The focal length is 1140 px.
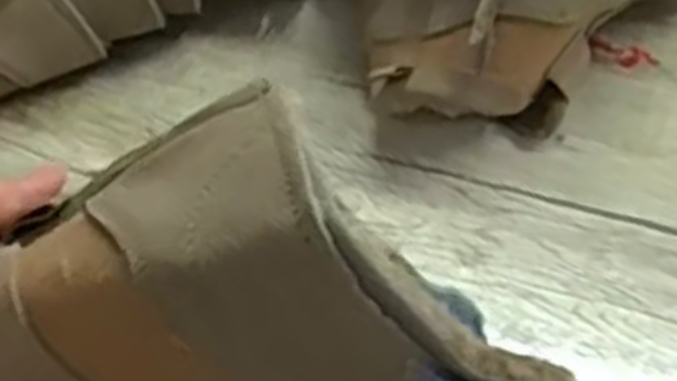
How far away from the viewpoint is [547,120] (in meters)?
0.714

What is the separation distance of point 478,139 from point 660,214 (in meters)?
0.122

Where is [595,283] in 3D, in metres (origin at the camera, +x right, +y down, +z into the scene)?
(0.146, 0.053, 0.640)

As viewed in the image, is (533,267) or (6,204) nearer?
(6,204)

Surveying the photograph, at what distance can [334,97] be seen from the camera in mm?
739

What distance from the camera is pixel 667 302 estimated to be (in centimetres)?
63.2

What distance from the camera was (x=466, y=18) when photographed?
2.203ft

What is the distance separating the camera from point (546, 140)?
72.0 centimetres

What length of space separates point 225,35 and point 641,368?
37.0 centimetres

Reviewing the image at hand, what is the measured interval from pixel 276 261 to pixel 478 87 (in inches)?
15.94

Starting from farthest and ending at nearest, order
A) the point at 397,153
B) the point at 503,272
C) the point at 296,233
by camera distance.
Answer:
the point at 397,153 → the point at 503,272 → the point at 296,233

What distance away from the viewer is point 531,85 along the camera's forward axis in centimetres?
69.4

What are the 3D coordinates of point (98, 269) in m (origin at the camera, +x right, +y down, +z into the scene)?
(-0.062, 0.020, 0.298)

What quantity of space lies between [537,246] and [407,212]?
0.079 metres

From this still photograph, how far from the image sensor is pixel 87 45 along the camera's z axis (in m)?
0.724

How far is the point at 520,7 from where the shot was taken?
0.658m

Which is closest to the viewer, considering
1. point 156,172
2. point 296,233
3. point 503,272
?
point 296,233

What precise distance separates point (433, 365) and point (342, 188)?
15.99 inches

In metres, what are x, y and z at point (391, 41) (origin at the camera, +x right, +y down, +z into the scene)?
(0.033, -0.091, 0.699)

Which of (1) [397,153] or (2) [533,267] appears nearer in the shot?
(2) [533,267]

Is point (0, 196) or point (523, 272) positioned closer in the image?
point (0, 196)

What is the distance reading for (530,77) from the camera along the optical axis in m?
0.688

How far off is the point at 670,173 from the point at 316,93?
0.231m
